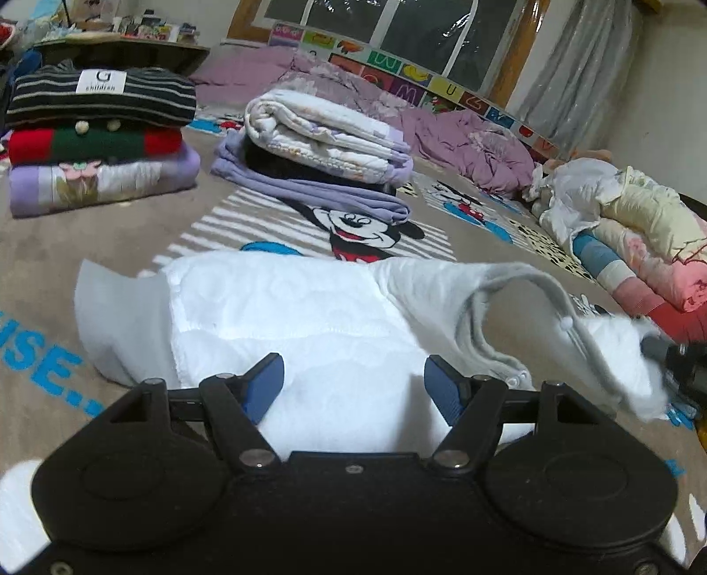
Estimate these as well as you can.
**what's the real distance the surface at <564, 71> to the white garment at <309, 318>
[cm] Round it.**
196 centimetres.

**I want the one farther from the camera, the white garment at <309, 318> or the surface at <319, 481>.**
The white garment at <309, 318>.

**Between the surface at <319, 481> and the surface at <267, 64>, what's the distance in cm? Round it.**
153 centimetres.

